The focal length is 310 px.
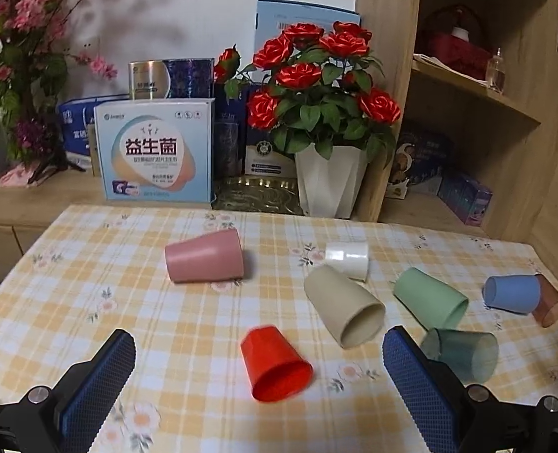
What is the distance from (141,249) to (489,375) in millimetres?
553

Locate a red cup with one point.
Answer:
(276, 367)

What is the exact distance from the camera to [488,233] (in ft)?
2.444

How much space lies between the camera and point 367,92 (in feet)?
1.457

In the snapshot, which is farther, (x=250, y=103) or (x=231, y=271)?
(x=250, y=103)

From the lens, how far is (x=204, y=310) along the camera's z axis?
1.275ft

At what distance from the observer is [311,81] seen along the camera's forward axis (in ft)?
1.427

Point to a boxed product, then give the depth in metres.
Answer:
[156,151], 0.629 metres

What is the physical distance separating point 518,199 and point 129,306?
899mm

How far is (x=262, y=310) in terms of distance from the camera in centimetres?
40.4

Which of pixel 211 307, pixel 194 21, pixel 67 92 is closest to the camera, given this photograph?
pixel 211 307

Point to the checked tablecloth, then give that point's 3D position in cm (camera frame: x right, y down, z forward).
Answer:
(210, 449), at (-6.2, 21.1, 23.0)

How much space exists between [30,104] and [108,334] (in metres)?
0.860

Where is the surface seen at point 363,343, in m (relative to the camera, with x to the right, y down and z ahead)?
(0.112, 0.150, 0.370)

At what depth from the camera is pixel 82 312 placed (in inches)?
13.60

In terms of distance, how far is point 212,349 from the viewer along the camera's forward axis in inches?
13.29

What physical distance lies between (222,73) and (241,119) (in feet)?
0.759

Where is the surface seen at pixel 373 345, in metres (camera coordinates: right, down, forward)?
(0.125, 0.154, 0.368)

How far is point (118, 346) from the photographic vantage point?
91 mm

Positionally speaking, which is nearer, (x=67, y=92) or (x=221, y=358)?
(x=221, y=358)
